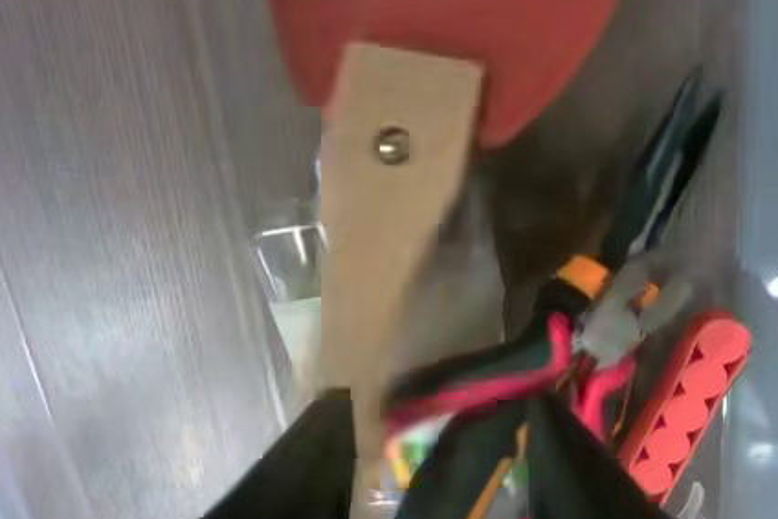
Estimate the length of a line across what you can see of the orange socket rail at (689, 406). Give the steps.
True span ≈ 2.1 cm
Edges: (657, 388), (711, 419)
Span in pixels = √((711 − 657)² + (419 − 388)²) = 62 px
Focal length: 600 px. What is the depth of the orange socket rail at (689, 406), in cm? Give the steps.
Distance from the camera = focal length × true span / span in pixels = 600 × 2.1 / 62 = 20.3 cm
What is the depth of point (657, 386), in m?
0.194
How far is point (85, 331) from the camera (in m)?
0.216
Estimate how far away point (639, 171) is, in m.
0.177
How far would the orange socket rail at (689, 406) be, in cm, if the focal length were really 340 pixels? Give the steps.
Distance from the camera = focal length × true span / span in pixels = 340 × 2.1 / 62 = 11.5 cm
